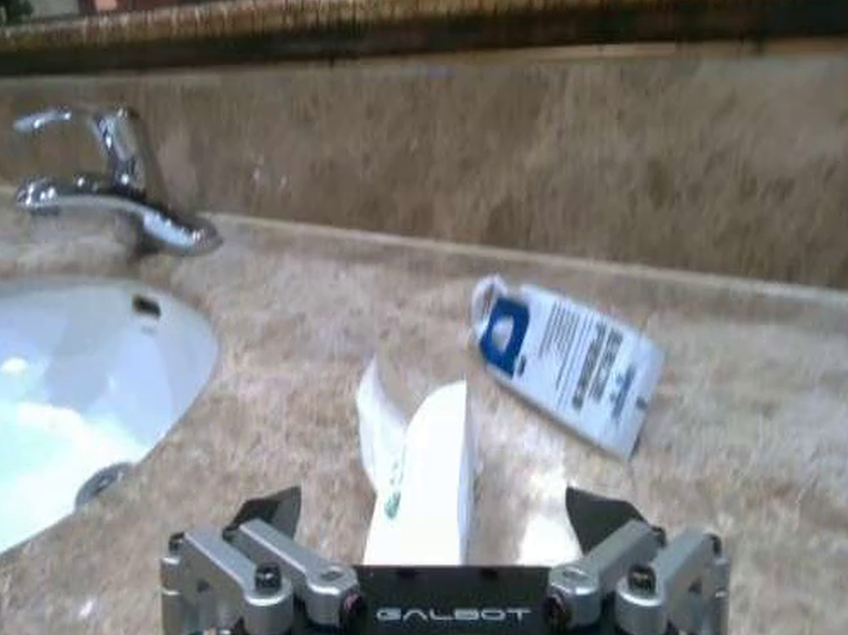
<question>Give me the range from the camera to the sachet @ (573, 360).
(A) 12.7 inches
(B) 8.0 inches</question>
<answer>A</answer>
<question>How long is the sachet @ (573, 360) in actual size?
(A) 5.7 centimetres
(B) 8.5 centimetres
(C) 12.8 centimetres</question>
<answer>C</answer>
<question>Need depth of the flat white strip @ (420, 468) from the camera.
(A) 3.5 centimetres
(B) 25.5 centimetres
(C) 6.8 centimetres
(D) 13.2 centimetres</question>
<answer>B</answer>
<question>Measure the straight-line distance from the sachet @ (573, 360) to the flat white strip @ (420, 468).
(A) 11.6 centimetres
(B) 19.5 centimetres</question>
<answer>A</answer>
